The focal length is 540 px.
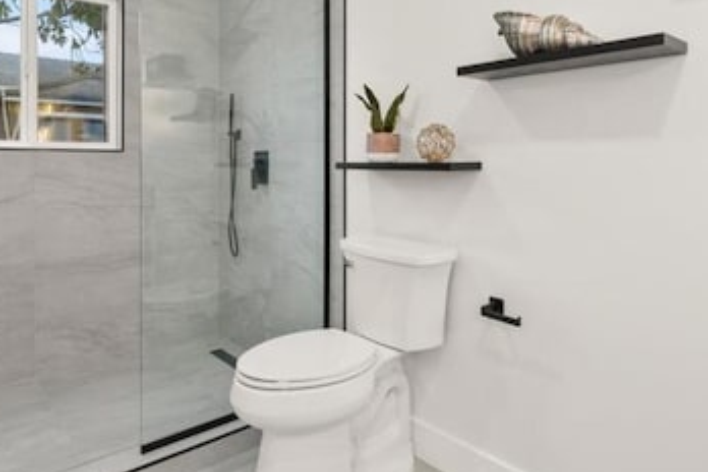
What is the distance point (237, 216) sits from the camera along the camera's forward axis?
8.00 feet

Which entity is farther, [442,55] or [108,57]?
[108,57]

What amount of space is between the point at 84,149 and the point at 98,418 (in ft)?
4.39

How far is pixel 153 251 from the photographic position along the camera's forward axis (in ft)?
7.34

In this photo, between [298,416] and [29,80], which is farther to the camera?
[29,80]

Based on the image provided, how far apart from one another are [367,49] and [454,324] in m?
1.16

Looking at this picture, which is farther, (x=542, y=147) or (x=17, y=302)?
(x=17, y=302)

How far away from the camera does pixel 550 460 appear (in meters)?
1.78

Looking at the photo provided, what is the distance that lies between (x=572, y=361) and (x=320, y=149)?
134 centimetres

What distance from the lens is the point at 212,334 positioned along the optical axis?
97.8 inches

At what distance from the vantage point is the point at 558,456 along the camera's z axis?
175 cm

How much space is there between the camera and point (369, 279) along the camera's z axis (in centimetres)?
200

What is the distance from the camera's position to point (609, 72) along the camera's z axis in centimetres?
150

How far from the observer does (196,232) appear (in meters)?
2.35

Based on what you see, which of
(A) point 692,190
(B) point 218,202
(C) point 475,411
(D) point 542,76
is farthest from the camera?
(B) point 218,202

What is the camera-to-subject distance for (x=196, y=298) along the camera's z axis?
94.8 inches

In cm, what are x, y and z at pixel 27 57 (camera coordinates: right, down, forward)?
(-169, -92, 261)

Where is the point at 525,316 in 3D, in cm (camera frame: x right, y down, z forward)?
(54, 24, 178)

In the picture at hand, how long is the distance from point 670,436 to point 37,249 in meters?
2.73

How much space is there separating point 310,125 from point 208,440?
1.39 meters

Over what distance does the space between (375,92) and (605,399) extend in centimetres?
135

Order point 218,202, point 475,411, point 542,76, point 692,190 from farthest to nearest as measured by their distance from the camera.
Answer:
point 218,202 > point 475,411 > point 542,76 > point 692,190

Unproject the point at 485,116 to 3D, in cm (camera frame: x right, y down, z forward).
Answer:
(44, -41, 182)
